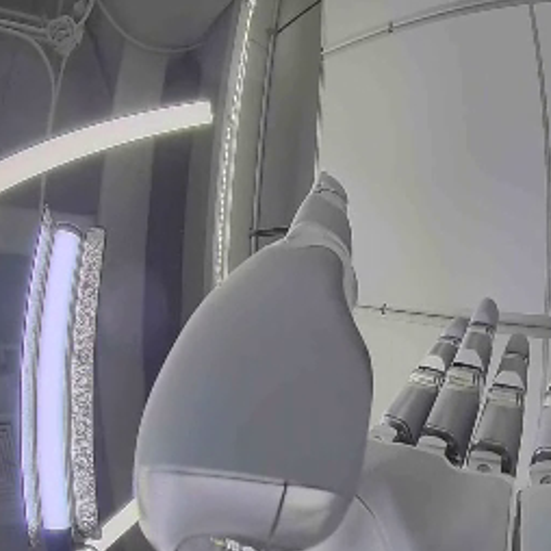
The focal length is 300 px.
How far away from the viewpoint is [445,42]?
722mm

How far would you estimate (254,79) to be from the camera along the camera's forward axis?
6.008ft

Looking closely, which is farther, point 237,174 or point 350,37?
point 237,174

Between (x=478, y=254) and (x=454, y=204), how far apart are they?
143 mm

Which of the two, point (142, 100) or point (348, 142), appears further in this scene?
point (142, 100)

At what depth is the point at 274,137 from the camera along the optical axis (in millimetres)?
1813

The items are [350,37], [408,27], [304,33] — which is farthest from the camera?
[304,33]

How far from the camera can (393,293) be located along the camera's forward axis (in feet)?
3.02

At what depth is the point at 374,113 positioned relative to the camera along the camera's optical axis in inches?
37.03

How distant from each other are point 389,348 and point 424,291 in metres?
0.19

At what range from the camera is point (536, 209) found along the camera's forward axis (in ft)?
1.85

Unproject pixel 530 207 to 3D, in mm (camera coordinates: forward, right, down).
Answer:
(577, 677, -154)

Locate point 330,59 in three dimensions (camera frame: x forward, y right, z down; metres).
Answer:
(1.072, 0.192, -0.713)

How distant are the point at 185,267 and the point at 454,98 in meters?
1.70

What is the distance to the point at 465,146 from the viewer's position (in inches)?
27.97

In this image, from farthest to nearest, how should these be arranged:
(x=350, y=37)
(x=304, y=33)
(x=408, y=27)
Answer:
(x=304, y=33)
(x=350, y=37)
(x=408, y=27)

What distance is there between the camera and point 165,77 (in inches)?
74.99

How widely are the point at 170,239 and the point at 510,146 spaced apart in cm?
191.2

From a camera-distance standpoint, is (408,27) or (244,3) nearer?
(408,27)

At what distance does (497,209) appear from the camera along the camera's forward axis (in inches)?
25.59

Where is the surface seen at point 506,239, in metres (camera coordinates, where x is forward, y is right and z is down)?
(0.635, 0.631, -0.082)

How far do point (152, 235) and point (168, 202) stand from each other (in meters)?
0.20

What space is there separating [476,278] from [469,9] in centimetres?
71.7
